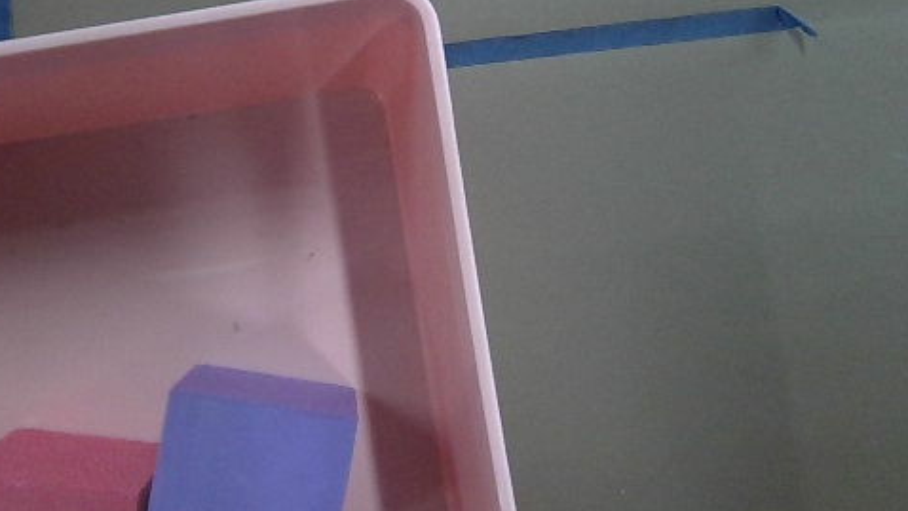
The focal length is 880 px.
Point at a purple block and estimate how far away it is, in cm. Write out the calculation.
Location: (255, 443)
Endpoints: (156, 473), (342, 502)
Span in the image = sqrt((342 - 156)^2 + (502 - 473)^2) = 188 px
Physical span: about 5.9 cm
Depth = focal length * physical span / span in the image = 880 * 5.9 / 188 = 27.6 cm
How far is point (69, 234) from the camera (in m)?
0.343
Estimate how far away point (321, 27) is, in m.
0.268
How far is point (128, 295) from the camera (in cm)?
34.1
